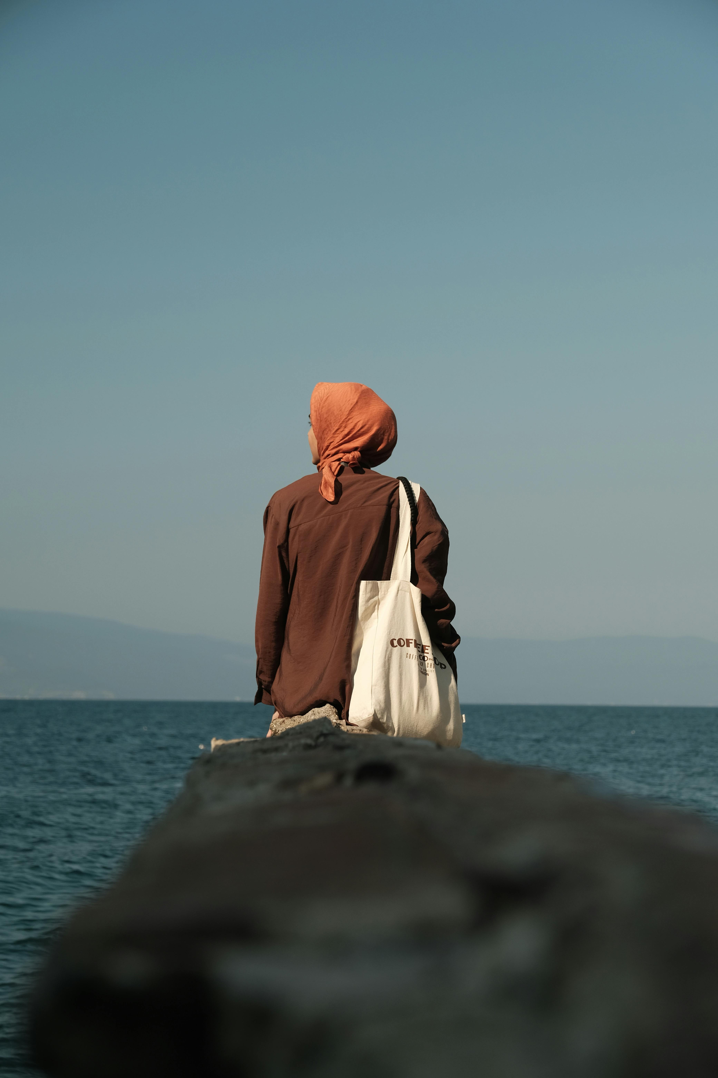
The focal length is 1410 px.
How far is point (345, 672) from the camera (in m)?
3.46
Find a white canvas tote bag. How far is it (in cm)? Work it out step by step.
Pixel: (401, 653)
Opposite edges: (401, 479), (409, 735)
Size in the image = sqrt((409 - 401)^2 + (735 - 479)^2) = 256 px
True size: about 63.2 cm
Distance from the camera = focal length * true size / size in the image = 1410 * 63.2 / 256 = 348.1 cm
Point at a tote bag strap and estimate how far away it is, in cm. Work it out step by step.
Pixel: (405, 529)
Opposite edges: (401, 579), (408, 480)
Size in the image = sqrt((408 - 401)^2 + (579 - 480)^2) = 99 px
True size: about 25.3 cm
Distance from the camera = focal length * true size / size in the image = 1410 * 25.3 / 99 = 360.3 cm
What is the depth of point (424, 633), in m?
3.50
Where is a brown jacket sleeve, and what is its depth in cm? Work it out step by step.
Pixel: (271, 605)
Opposite edges: (265, 702), (271, 504)
Size in the image = sqrt((271 - 265)^2 + (702 - 504)^2) = 198 px
True size: about 52.1 cm
Distance from the camera = focal length * true size / size in the image = 1410 * 52.1 / 198 = 371.0 cm
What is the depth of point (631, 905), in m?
1.87
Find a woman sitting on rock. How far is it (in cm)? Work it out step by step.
Pixel: (338, 556)
Opposite edges: (302, 715), (370, 391)
Size in the image = sqrt((370 - 302)^2 + (715 - 391)^2) = 331 px
True size: about 85.2 cm
Distance from the camera = focal length * true size / size in the image = 1410 * 85.2 / 331 = 362.9 cm
